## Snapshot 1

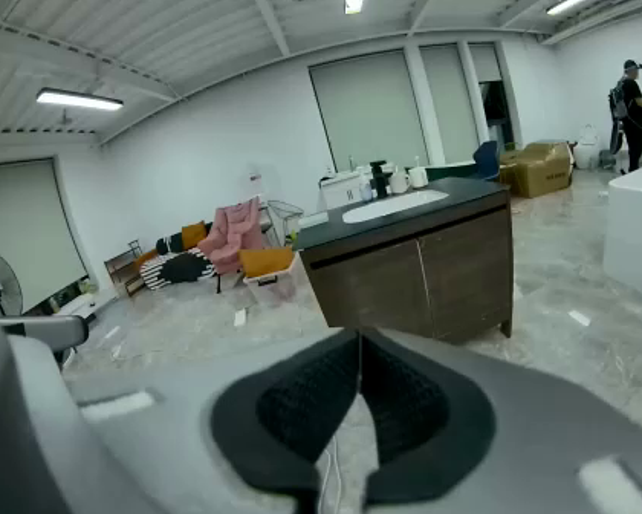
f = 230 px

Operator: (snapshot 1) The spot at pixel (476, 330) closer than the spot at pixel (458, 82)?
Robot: Yes.
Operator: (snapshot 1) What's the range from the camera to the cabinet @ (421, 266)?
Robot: 0.76 m.
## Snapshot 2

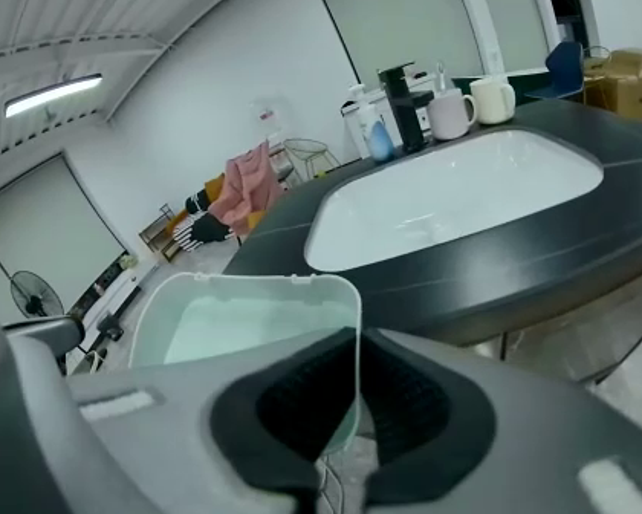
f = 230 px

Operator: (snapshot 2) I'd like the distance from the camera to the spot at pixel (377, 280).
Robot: 0.23 m.
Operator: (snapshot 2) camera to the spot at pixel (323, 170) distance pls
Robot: 3.04 m.
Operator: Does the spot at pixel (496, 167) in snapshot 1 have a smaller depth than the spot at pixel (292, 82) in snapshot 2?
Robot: Yes.
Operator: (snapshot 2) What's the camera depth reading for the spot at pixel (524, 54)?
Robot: 1.46 m.
